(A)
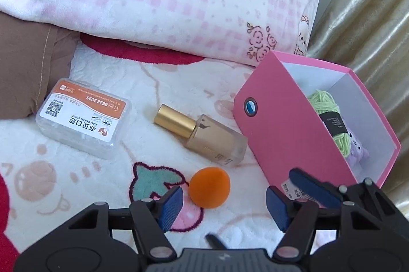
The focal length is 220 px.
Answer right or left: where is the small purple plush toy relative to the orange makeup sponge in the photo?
right

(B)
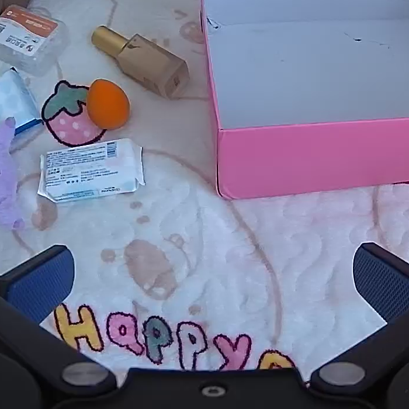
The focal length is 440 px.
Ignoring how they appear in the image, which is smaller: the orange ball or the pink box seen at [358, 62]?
orange ball

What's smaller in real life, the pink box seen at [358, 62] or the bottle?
bottle

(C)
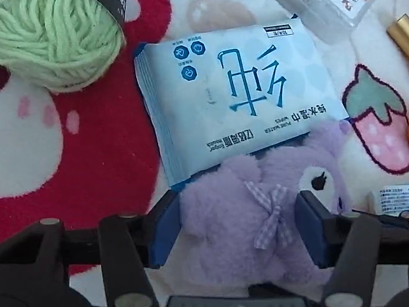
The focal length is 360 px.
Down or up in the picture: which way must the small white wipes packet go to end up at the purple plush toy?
down

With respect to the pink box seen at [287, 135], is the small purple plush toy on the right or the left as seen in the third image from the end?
right

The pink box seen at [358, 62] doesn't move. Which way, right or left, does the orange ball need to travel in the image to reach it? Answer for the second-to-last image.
right

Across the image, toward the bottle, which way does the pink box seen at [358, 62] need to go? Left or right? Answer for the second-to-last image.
left

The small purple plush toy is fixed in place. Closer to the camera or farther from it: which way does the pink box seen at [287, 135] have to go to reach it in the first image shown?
farther

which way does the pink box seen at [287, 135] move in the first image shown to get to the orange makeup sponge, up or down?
down

